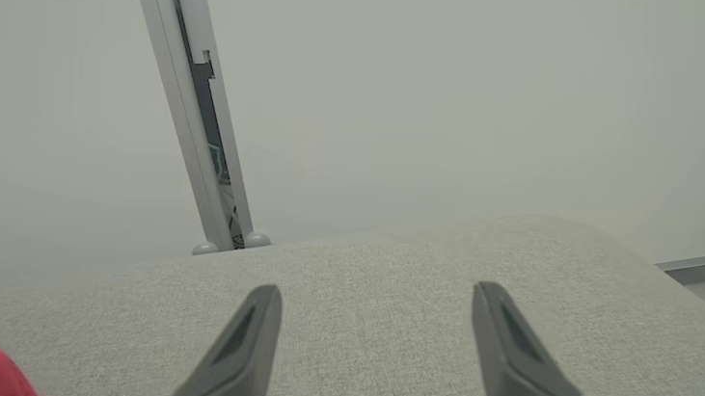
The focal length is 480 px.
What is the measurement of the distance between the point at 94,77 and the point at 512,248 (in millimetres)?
553

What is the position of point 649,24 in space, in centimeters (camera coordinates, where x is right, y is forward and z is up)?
(43.7, 70.7, 25.5)

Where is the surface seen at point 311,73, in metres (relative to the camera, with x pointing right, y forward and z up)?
(-0.055, 0.673, 0.168)

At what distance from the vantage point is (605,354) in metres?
0.26

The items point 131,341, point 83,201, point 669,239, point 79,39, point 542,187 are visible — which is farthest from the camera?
point 669,239

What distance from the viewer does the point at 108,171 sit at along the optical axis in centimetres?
66.7

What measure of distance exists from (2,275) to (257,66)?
47.4 centimetres

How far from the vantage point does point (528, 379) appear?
7.6 centimetres

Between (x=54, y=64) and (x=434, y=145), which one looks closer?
(x=54, y=64)

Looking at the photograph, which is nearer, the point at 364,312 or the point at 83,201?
the point at 364,312

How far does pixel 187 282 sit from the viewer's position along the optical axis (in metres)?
0.37

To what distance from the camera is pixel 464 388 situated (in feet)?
0.78

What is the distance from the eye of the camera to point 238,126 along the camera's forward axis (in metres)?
0.68

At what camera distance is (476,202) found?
772mm

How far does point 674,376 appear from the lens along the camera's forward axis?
0.786 ft

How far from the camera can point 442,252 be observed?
392 millimetres

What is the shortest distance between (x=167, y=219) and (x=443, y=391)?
56.7 centimetres

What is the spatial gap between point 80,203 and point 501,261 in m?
0.58

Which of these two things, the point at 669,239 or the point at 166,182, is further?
the point at 669,239

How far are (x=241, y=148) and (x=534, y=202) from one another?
47.8cm

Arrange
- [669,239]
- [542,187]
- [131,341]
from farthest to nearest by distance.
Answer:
[669,239]
[542,187]
[131,341]

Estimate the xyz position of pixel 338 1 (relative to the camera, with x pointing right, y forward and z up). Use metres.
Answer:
(-0.018, 0.647, 0.253)

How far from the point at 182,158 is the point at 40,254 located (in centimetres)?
25.2
